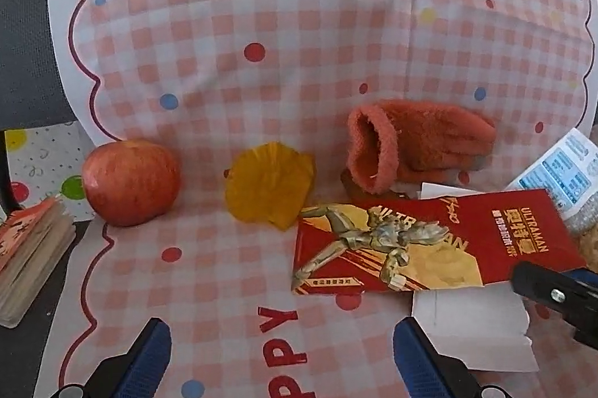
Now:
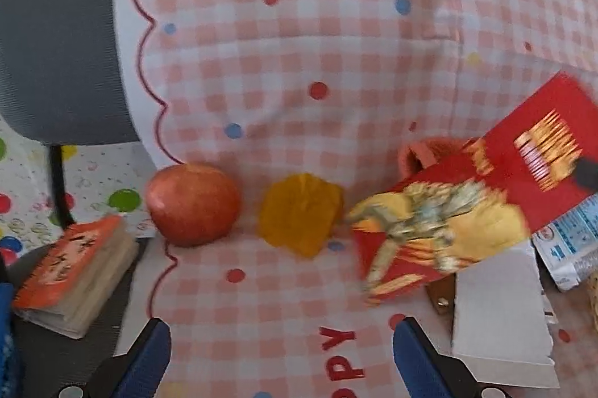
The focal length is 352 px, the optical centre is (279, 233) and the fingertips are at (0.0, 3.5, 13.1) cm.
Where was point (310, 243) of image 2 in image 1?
[252, 217]
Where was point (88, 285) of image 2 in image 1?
[23, 270]
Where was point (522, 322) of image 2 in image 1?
[494, 300]
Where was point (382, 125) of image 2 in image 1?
[326, 86]
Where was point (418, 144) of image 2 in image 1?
[371, 107]
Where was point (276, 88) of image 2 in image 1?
[209, 52]
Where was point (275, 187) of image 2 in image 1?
[217, 159]
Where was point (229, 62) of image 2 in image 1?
[161, 29]
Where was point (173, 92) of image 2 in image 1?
[105, 65]
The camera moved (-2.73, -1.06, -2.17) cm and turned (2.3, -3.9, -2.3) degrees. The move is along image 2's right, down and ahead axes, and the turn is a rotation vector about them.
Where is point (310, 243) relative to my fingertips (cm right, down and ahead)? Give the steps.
Match in image 1: (252, 217)
Lens distortion: small
Corrected for the turn = (252, 217) rotated by (-2.3, 3.9, 2.3) degrees = (276, 231)
Shift in x = 276 - 310 = -34 px
Pixels from centre = 276 - 279 = -3 px
Depth = (focal length * move right - pixels from centre * move ahead) / shift = (352 * (-2.73) - (-3) * (-2.17)) / (-34) = (-960.96 - 6.51) / (-34) = -967.47 / (-34) = 28.5 cm
Right of the camera = (x - centre x) * depth / focal length = (310 - 279) * 28.5 / 352 = 2.5 cm
Down from the camera = (y - centre y) * depth / focal length = (243 - 233) * 28.5 / 352 = 0.8 cm
Offset = (right, down, depth) - fingertips = (2.5, 0.8, 28.5) - (0.0, 3.5, 13.1) = (2.5, -2.7, 15.4) cm
Between the fingers? no
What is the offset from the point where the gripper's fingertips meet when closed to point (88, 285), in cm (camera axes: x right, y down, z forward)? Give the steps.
Match in image 1: (23, 270)
Lens distortion: too large to triangulate
Depth: about 22.9 cm
Right of the camera: about -14.0 cm
Down from the camera: about 3.8 cm
Offset = (right, down, depth) - fingertips = (-14.0, 3.8, 22.9) - (0.0, 3.5, 13.1) = (-14.0, 0.3, 9.8) cm
Between the fingers? no
